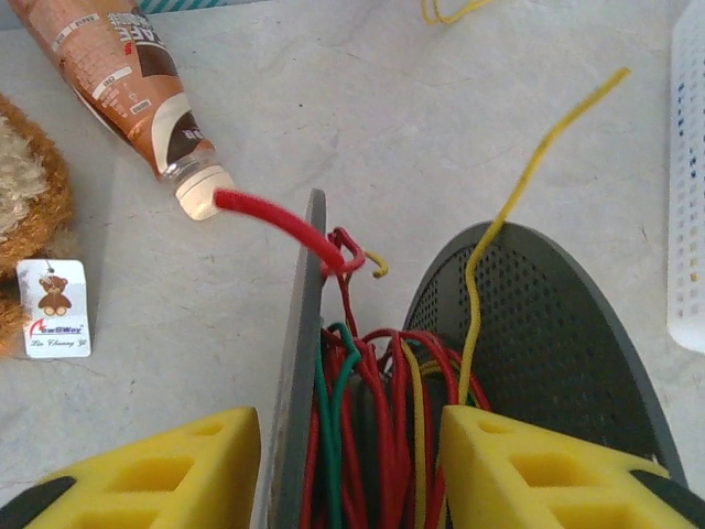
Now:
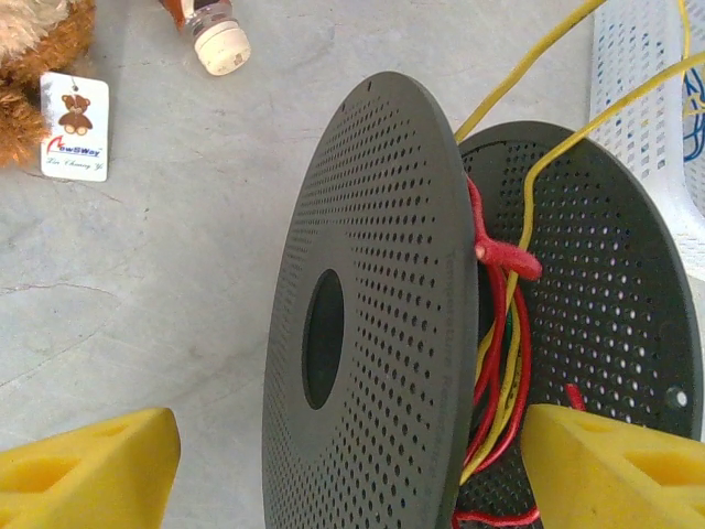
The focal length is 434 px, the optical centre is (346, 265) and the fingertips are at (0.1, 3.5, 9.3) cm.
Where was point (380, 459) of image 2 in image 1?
out of view
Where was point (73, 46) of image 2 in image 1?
[44, 232]
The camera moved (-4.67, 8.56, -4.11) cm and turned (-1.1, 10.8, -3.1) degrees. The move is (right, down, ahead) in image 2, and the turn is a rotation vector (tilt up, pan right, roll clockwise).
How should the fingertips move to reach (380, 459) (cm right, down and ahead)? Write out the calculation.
Same point in image 1: out of view, so can't triangulate
Estimated depth: about 10.6 cm
Right of the camera = (x - centre x) * depth / focal length = (380 - 346) * 10.6 / 434 = 0.8 cm
Down from the camera = (y - centre y) * depth / focal length = (459 - 265) * 10.6 / 434 = 4.7 cm
Offset = (right, down, depth) - fingertips = (0.8, 4.7, 10.6) - (0.1, 3.5, 9.3) = (0.7, 1.2, 1.3) cm
Between the fingers? maybe
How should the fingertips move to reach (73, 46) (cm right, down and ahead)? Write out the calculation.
Same point in image 1: (44, 232)
Lens distortion: small
Corrected for the turn = (44, 232) rotated by (1.1, -10.8, 3.1) degrees = (-95, 195)
Shift in x = -95 - 73 = -168 px
Pixels from centre = -95 - 346 = -441 px
Depth = (focal length * move right - pixels from centre * move ahead) / shift = (434 * (-4.67) - (-441) * (-4.11)) / (-168) = (-2026.78 - 1812.51) / (-168) = -3839.29 / (-168) = 22.9 cm
Right of the camera: about -14.6 cm
Down from the camera: about -11.7 cm
Offset = (right, down, depth) - fingertips = (-14.6, -11.7, 22.9) - (0.1, 3.5, 9.3) = (-14.7, -15.2, 13.6) cm
Between the fingers? no
